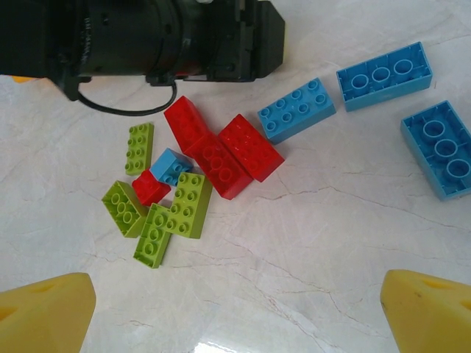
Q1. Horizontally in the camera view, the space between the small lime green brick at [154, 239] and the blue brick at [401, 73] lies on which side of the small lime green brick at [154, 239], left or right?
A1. right

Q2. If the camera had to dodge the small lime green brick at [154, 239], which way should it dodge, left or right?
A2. right

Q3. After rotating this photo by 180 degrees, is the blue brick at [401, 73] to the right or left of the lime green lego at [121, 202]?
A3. left

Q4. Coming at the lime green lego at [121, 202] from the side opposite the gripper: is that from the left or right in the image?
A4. left

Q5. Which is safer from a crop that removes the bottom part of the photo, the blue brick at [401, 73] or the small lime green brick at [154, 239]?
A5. the blue brick

